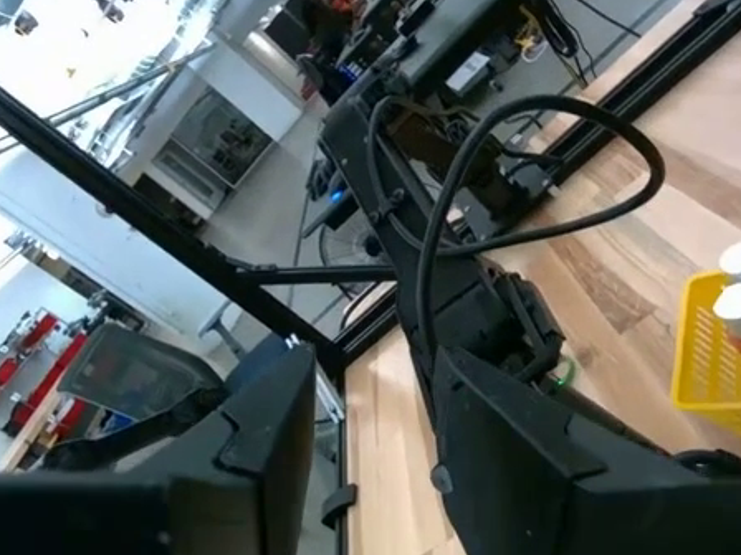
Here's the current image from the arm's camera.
**From the end effector's own viewpoint, up or down to point at the basket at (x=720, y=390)?**
down

**Compute the lateral displacement of the basket from the center of the fingertips.**
right: 25.5 cm

**Is the basket still farther away than 8.6 cm along the line the tool tip is pointing? Write 1 for yes and 0 for no.**
1

